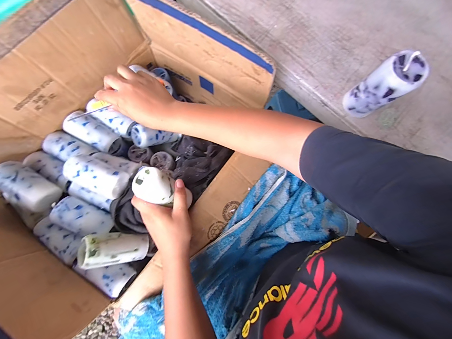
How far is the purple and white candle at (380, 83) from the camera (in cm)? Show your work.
Endpoints: (343, 108), (425, 59)
Physical size ≈ 13.5 cm
Apparent size = √((425 − 343)² + (108 − 59)²) = 96 px
Focal length ≈ 200 px
Depth = focal length × physical size ÷ apparent size = 200 × 13.5 ÷ 96 = 28.1 cm
